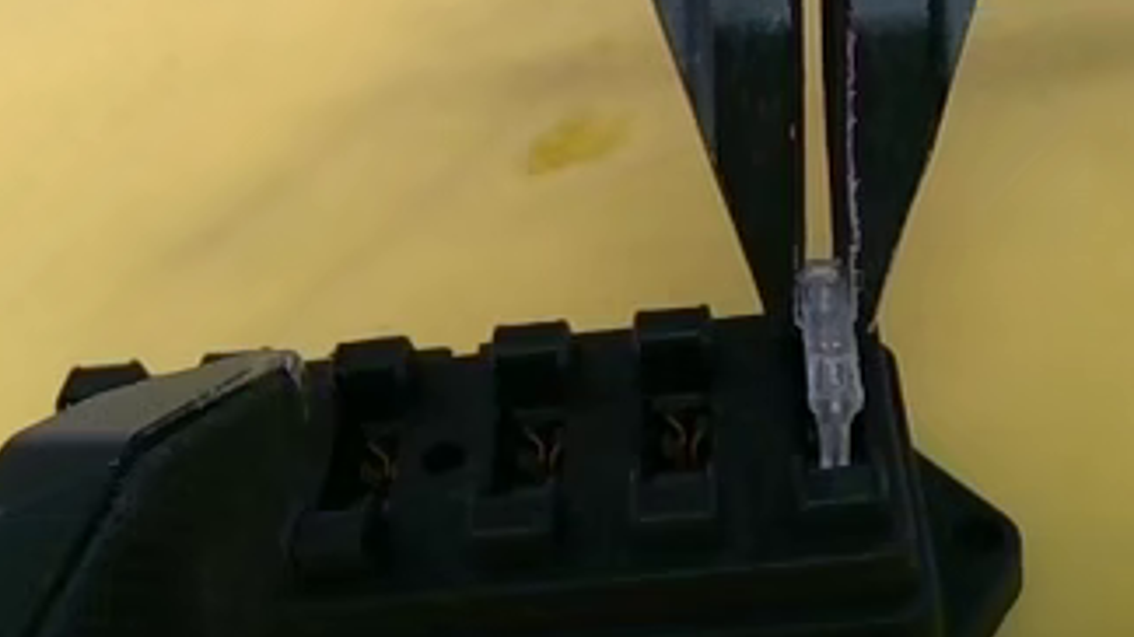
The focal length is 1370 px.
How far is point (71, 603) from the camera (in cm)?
6.5
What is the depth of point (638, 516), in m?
0.116
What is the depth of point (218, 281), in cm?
21.3
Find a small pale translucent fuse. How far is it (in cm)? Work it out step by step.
Position in the image: (824, 288)
Opposite edges: (821, 262), (840, 468)
Span in the image = √((840 − 821)² + (468 − 262)²) = 207 px
Real span ≈ 1.9 cm
Distance = focal length × real span / span in the image = 1370 × 1.9 / 207 = 12.6 cm
